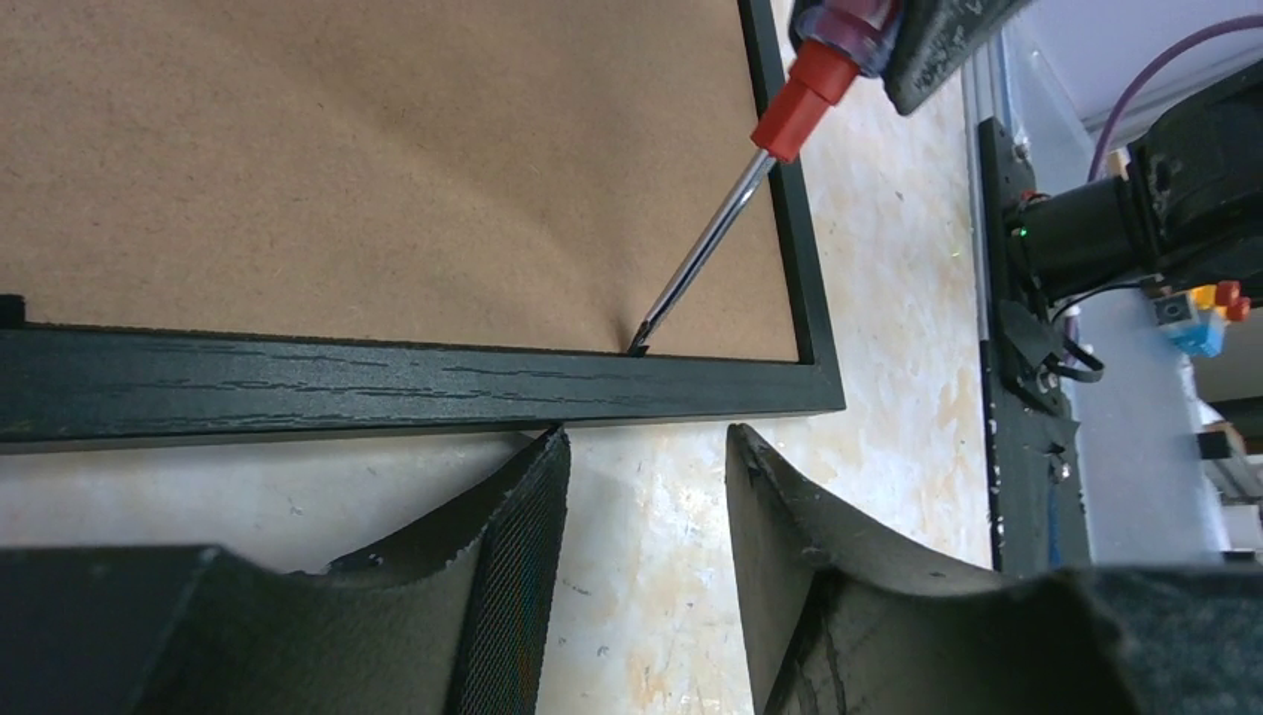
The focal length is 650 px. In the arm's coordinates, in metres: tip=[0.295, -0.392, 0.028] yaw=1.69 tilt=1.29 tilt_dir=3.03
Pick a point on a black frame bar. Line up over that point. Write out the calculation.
Black frame bar: at (137, 388)
Where the gripper would land: (601, 451)
Offset right in the image ~ -0.093 m
Offset up in the image ~ -0.005 m, ignoring height (the point only appears above the landing spot because of the viewpoint)
Image right, in the arm's axes = (cos(yaw), sin(yaw)) = (cos(1.69), sin(1.69)) = (-0.119, 0.993)
Image up, in the arm's axes = (-sin(yaw), cos(yaw)) = (-0.993, -0.119)
Move = offset right * image right + offset up * image up = -0.093 * (-0.119, 0.993) + (-0.005) * (-0.993, -0.119) = (0.016, -0.092) m
Goal = tip + move = (0.295, -0.392) + (0.016, -0.092) = (0.311, -0.484) m
Distance to move = sqrt(0.016**2 + (-0.092)**2) = 0.093 m
Lined up before moving (within 0.02 m)? 0.093 >= 0.02, so no
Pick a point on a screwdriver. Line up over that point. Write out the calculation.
Screwdriver: at (843, 29)
Where the gripper would land: (601, 451)
Offset right in the image ~ -0.005 m, ignoring height (the point only appears right of the landing spot because of the viewpoint)
Offset up in the image ~ 0.066 m
Image right, in the arm's axes = (cos(yaw), sin(yaw)) = (cos(1.69), sin(1.69)) = (-0.119, 0.993)
Image up, in the arm's axes = (-sin(yaw), cos(yaw)) = (-0.993, -0.119)
Move = offset right * image right + offset up * image up = -0.005 * (-0.119, 0.993) + 0.066 * (-0.993, -0.119) = (-0.065, -0.013) m
Goal = tip + move = (0.295, -0.392) + (-0.065, -0.013) = (0.230, -0.405) m
Distance to move = sqrt((-0.065)**2 + (-0.013)**2) = 0.066 m
Lined up before moving (within 0.02 m)? 0.066 >= 0.02, so no
